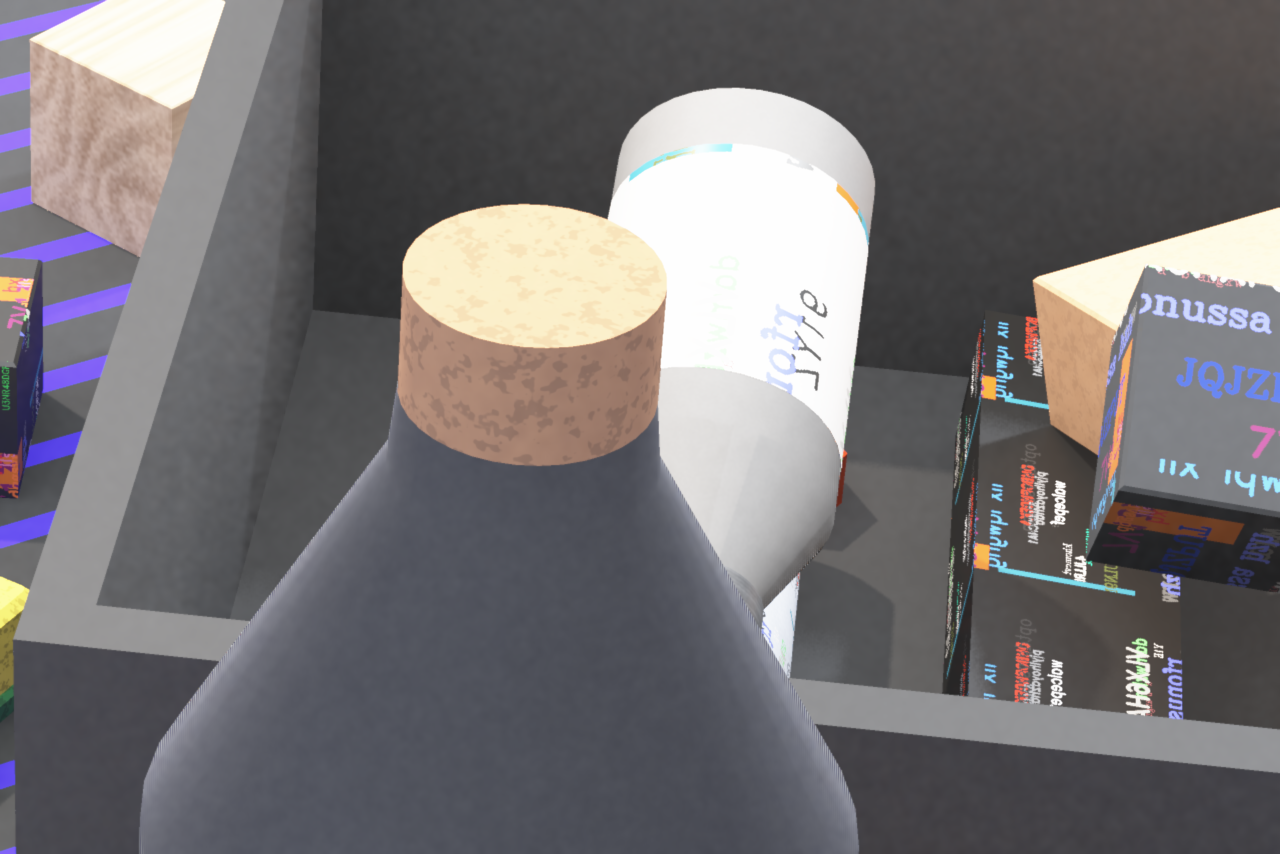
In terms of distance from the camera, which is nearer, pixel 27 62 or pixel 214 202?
pixel 214 202

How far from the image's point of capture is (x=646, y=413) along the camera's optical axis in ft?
1.72

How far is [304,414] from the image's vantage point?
1040mm

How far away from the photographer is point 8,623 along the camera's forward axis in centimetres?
93.4

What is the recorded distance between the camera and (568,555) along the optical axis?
0.52 m

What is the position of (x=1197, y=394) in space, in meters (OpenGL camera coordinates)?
(0.103, 0.006, -0.854)

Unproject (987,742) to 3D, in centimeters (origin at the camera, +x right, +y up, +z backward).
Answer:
(5.8, -5.2, -76.7)

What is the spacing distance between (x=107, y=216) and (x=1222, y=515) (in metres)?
0.35

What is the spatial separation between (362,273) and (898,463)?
13.3 cm

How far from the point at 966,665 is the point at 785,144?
11.2 centimetres

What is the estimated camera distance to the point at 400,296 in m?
1.07

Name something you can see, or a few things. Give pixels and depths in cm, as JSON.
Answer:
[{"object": "bottle", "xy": [753, 314], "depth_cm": 86.8}]

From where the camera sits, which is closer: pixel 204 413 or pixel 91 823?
pixel 91 823

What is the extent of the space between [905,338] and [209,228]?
0.23m

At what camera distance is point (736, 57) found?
1029 millimetres

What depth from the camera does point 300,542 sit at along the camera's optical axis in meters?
1.00

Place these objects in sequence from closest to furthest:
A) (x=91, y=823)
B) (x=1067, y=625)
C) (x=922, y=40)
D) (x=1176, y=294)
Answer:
(x=91, y=823), (x=1176, y=294), (x=1067, y=625), (x=922, y=40)

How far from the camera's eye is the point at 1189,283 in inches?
33.96
